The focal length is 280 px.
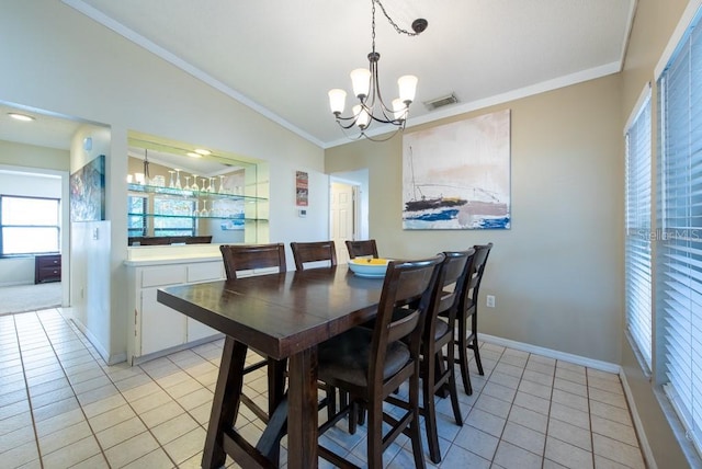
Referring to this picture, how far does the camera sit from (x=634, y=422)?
1.64 metres

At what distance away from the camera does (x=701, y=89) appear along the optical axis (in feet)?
2.99

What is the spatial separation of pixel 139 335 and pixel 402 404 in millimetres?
2278

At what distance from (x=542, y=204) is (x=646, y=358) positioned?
1406 mm

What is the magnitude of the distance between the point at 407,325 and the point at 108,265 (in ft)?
8.91

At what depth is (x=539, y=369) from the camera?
7.55 ft

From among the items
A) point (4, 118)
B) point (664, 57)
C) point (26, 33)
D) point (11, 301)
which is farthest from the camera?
point (11, 301)

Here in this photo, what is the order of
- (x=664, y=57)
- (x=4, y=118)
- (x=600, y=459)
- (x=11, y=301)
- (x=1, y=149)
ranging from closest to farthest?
(x=664, y=57) → (x=600, y=459) → (x=4, y=118) → (x=1, y=149) → (x=11, y=301)

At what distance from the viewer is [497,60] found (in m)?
2.35

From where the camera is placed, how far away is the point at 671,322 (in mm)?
1140

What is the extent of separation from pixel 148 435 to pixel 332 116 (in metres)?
3.35

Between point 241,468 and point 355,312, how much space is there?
93cm

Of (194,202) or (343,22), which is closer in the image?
(343,22)

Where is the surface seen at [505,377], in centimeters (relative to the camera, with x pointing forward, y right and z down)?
(219, 119, 111)

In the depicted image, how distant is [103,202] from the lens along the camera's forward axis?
98.8 inches

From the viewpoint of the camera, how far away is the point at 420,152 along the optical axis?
3.26 metres

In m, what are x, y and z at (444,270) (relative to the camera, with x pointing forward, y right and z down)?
(1.27, 0.42, 0.16)

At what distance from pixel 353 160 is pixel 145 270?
2.71 m

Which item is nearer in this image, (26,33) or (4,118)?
(26,33)

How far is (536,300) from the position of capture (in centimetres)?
258

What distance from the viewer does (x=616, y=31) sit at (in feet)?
6.40

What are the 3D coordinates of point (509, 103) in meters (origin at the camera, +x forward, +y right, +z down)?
(2.71, 1.52, -1.26)
